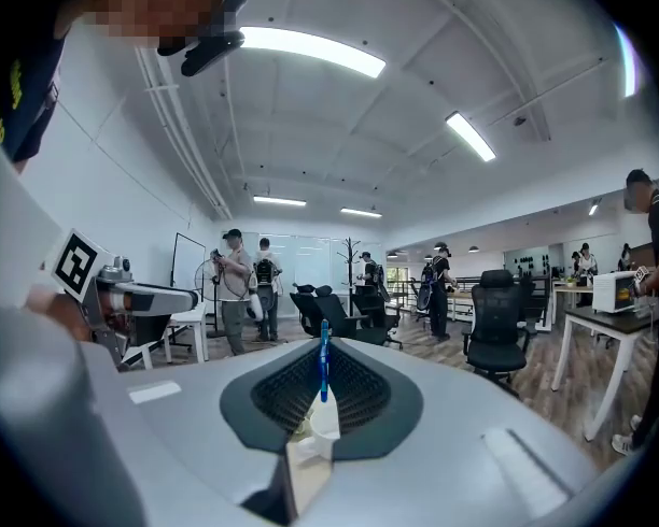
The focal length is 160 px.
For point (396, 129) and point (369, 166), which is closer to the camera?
point (396, 129)

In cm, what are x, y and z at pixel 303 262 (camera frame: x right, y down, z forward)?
(-78.4, -1.5, 479.5)

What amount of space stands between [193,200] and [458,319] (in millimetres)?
6634

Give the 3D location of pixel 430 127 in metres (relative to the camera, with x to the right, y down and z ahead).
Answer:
(1.798, -2.428, 2.107)

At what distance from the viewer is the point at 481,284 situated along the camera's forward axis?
1278mm

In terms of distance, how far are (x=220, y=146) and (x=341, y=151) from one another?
2.455 meters

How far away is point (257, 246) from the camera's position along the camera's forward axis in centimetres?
442.1

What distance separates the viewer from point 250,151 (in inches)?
111.59

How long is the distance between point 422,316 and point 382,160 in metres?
3.935

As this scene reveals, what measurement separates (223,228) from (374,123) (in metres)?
4.485

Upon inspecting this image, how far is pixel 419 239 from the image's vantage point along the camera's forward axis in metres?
4.382

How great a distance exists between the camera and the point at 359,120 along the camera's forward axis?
221.9 centimetres

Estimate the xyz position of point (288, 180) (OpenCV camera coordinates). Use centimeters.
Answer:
(-103.2, -207.1, 371.6)

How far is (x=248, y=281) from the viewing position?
75.96 inches

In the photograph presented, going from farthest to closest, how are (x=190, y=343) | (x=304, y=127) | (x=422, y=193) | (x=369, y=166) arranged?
(x=422, y=193) > (x=369, y=166) > (x=304, y=127) > (x=190, y=343)

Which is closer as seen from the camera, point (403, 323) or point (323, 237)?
point (403, 323)

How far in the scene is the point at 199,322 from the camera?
1.130 m

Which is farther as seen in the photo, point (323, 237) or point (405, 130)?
point (323, 237)

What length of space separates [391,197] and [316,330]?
4.495 m

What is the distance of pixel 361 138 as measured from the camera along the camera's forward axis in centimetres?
263.5

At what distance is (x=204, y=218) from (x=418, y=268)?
22.881 feet

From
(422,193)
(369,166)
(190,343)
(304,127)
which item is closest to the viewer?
(190,343)

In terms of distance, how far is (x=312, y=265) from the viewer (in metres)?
4.884
